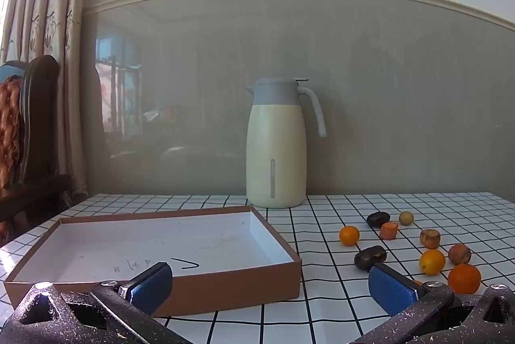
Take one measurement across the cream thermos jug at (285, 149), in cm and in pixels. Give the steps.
Actual size: about 26.8 cm
Endpoints: (285, 77), (286, 206)
Size in the image = sqrt((286 - 285)^2 + (206 - 77)^2) = 129 px
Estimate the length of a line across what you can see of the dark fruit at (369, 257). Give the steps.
Actual size: about 4.2 cm
Endpoints: (356, 266), (384, 248)
Size in the image = sqrt((384 - 356)^2 + (266 - 248)^2) = 33 px
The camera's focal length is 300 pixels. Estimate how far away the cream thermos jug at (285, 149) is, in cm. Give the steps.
Distance = focal length * actual size / size in the image = 300 * 26.8 / 129 = 62.3 cm
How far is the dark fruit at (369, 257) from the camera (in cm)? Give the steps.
Distance = focal length * actual size / size in the image = 300 * 4.2 / 33 = 38.2 cm
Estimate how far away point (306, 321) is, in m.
0.275
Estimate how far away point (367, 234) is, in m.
0.491
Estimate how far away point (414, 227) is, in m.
0.516
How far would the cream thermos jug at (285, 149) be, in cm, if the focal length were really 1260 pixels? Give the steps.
Distance = focal length * actual size / size in the image = 1260 * 26.8 / 129 = 261.8 cm
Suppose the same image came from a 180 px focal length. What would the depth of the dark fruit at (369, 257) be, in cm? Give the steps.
Distance = focal length * actual size / size in the image = 180 * 4.2 / 33 = 22.9 cm
